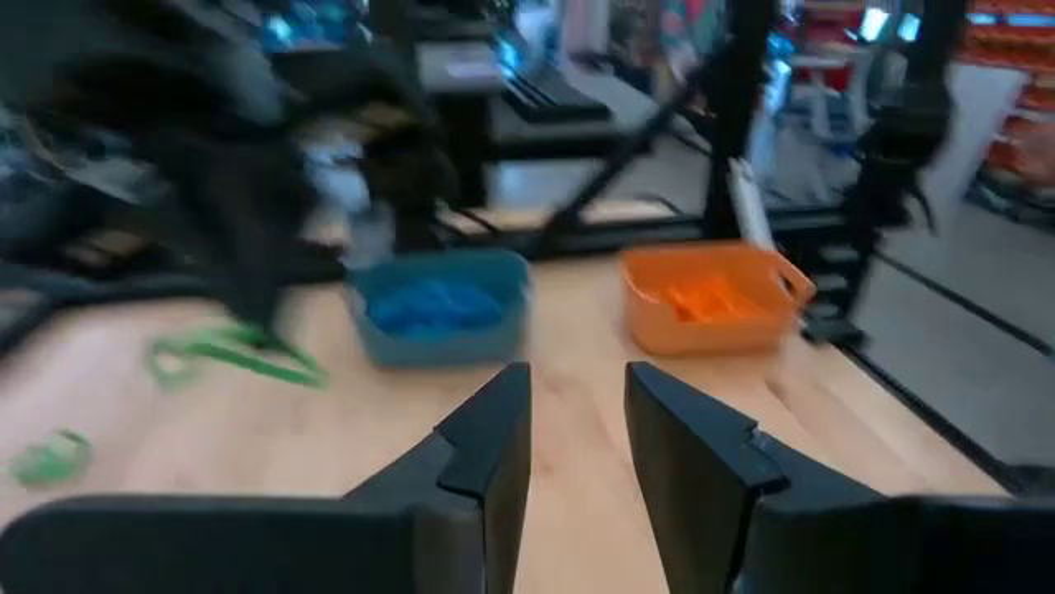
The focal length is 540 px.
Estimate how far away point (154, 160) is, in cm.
21.0
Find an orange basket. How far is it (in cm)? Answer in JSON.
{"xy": [752, 271], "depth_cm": 50.6}
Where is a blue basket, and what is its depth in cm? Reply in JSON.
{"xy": [492, 269], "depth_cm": 50.7}
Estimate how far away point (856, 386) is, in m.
0.426
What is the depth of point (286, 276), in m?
0.228
